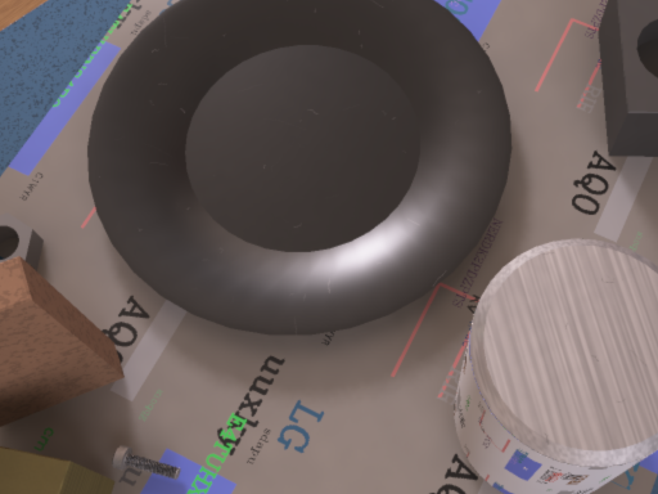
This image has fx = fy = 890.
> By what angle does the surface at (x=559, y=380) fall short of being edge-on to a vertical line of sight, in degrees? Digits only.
90
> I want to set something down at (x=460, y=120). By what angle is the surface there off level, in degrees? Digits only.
11
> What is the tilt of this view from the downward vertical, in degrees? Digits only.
23
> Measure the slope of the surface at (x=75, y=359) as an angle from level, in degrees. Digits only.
90
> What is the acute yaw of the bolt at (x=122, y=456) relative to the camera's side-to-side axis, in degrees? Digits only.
18
